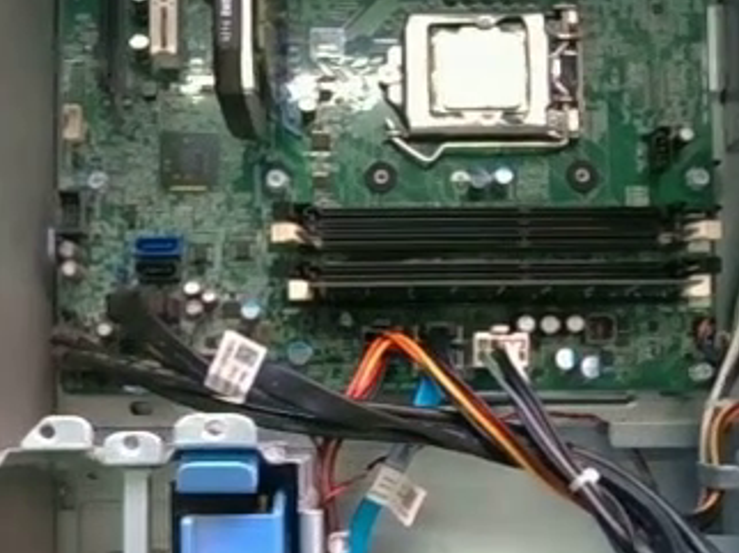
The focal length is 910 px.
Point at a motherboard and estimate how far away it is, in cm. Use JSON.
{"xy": [478, 129], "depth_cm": 33.3}
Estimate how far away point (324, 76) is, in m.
0.337
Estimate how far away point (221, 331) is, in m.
0.333
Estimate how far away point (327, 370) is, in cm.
33.4
